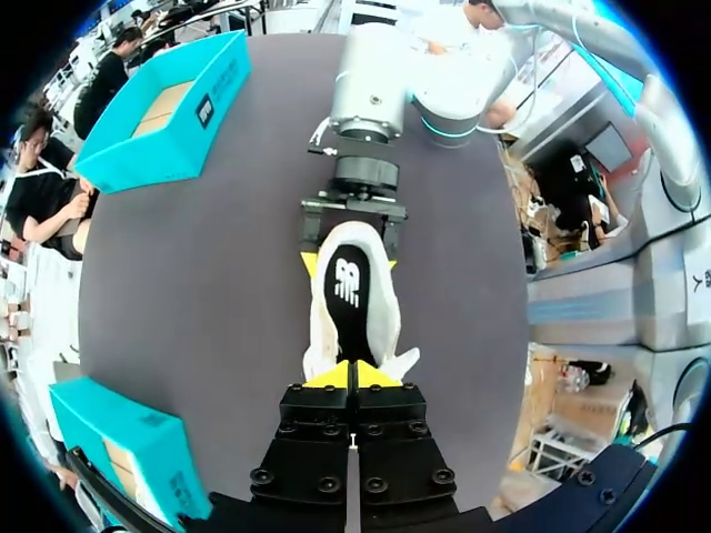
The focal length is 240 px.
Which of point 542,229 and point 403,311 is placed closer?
point 403,311

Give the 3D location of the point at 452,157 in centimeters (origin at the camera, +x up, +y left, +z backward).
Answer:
(24.0, -20.7, -41.8)

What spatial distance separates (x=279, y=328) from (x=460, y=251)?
12.45 inches

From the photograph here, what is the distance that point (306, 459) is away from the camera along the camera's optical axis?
0.175ft

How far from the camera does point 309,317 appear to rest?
31.7 cm

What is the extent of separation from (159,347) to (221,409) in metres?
0.14

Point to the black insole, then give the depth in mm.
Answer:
[350,293], 297 mm

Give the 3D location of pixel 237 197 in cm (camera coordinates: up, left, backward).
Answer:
(12.0, 18.7, -33.2)

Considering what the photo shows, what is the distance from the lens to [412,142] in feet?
1.34

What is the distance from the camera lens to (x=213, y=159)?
1.104 ft

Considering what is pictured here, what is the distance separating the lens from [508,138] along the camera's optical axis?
4.661 feet

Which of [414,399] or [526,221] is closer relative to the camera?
[414,399]

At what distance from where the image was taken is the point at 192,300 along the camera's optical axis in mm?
291

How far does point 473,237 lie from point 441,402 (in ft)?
0.97

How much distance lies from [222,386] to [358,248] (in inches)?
11.10

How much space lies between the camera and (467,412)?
32.5 cm

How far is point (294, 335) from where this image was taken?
12.16 inches

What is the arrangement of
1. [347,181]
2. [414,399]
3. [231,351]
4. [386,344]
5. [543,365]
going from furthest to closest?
1. [543,365]
2. [231,351]
3. [386,344]
4. [347,181]
5. [414,399]
